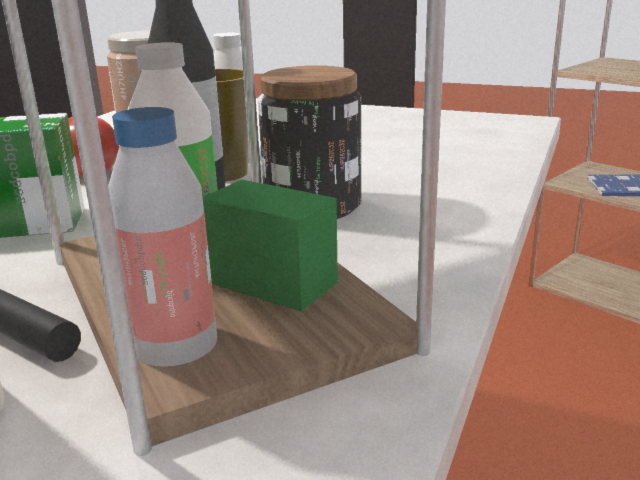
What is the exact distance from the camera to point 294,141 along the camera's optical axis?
0.55 meters

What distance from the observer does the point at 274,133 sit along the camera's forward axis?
1.837ft

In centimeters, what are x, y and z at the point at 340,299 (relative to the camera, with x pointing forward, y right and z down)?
(42.7, 1.3, 3.8)

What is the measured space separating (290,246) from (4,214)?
30.3cm

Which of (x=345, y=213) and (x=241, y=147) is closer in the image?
(x=345, y=213)

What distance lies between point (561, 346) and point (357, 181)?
1335mm

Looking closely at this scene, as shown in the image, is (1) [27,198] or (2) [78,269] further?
(1) [27,198]

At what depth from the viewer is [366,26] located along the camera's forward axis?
2.24 m

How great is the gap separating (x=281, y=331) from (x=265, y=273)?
4.3cm

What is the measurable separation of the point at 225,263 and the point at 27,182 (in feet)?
0.76

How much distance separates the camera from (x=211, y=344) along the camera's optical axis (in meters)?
0.38

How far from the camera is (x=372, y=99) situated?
2.33m

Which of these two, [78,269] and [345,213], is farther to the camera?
[345,213]

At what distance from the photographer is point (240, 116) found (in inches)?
26.47

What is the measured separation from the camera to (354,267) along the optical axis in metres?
0.51

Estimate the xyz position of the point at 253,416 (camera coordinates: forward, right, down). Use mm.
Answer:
(350, -35, 92)

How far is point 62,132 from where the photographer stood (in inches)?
22.62
